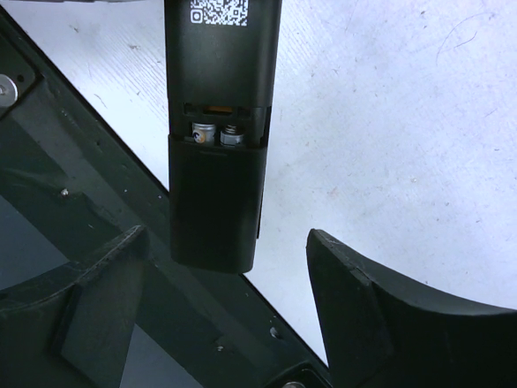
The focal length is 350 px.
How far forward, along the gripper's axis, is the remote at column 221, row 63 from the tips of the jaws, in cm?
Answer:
2.7
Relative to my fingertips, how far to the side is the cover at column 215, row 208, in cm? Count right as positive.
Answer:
-0.4
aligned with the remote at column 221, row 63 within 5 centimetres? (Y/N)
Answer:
N
